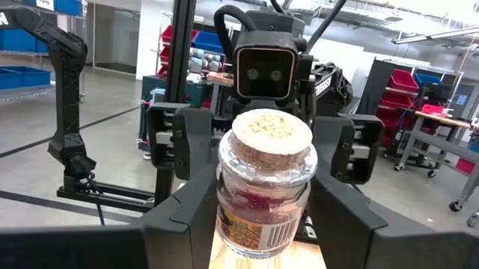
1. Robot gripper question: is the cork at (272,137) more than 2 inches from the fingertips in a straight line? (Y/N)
N
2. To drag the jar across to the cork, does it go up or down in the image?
up
